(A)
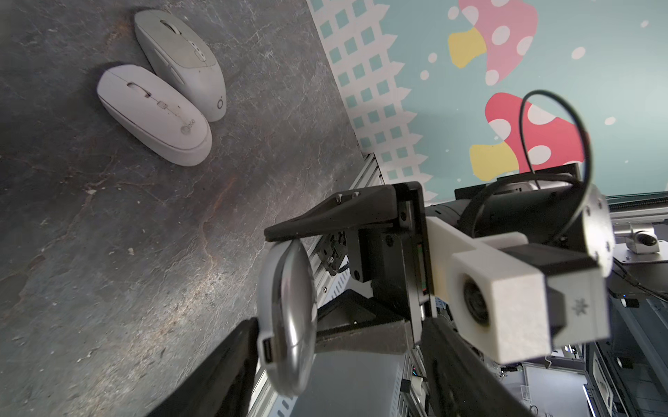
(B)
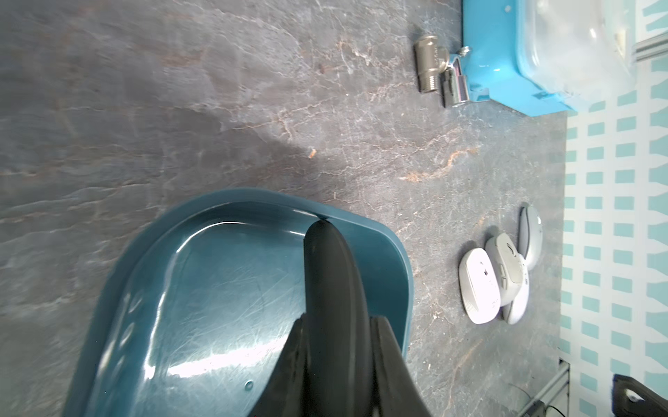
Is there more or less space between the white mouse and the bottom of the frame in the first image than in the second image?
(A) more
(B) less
A
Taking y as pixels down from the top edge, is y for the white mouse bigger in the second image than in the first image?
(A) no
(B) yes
B
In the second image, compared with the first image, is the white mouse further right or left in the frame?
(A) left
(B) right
B
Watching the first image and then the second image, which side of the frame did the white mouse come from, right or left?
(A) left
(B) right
A
